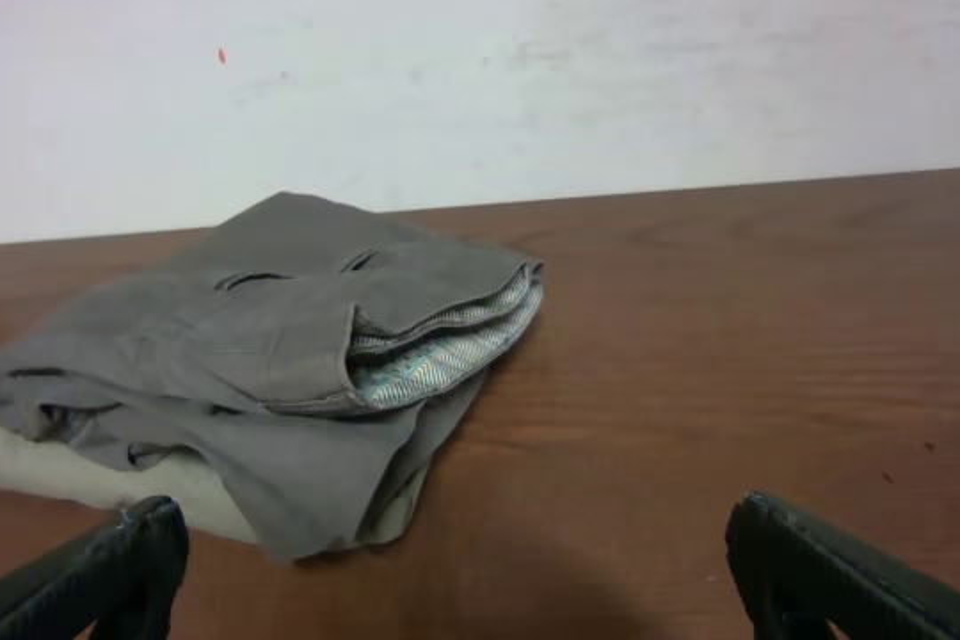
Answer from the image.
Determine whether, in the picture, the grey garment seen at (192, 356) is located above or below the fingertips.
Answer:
above
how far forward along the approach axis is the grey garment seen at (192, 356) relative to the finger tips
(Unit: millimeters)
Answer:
150 mm
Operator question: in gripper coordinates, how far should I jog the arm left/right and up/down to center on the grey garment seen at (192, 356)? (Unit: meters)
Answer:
left 0.118 m and down 0.054 m
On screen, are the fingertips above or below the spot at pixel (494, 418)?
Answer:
below
